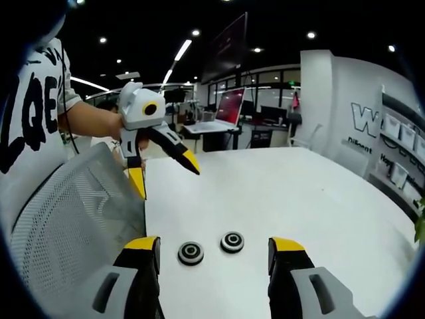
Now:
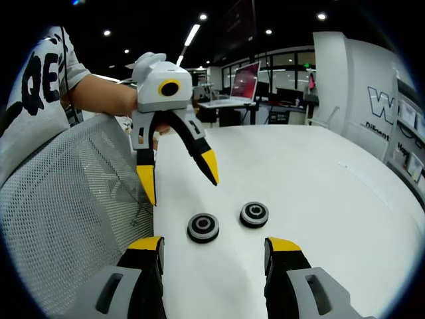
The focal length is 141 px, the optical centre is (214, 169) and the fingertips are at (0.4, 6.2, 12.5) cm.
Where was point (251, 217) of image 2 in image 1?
[229, 245]
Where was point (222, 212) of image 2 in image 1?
[205, 240]
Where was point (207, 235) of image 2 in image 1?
[195, 260]
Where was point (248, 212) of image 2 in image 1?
[227, 241]
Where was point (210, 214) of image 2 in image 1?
[196, 243]
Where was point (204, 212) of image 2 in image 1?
[191, 240]
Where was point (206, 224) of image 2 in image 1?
[193, 251]
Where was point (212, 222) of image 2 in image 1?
[198, 249]
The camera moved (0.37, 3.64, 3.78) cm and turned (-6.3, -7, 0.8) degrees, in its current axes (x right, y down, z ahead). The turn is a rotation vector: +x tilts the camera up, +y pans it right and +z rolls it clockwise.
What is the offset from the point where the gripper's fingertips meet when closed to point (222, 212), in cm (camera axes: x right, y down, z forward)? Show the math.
Match in image 1: (205, 240)
Lens distortion: too large to triangulate
Estimated depth: about 21.6 cm
Right of the camera: about 1.3 cm
Down from the camera: about 6.9 cm
From the fingertips = (right, down, depth) - fingertips = (1.3, 6.9, 21.6) - (0.4, 6.2, 12.5) = (0.9, 0.7, 9.1) cm
Between the fingers? no
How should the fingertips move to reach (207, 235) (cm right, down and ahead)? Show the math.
Match in image 1: (195, 260)
Lens distortion: too large to triangulate
Estimated depth: about 16.2 cm
Right of the camera: about -0.8 cm
Down from the camera: about 8.3 cm
From the fingertips = (right, down, depth) - fingertips = (-0.8, 8.3, 16.2) - (0.4, 6.2, 12.5) = (-1.2, 2.1, 3.7) cm
Between the fingers? no
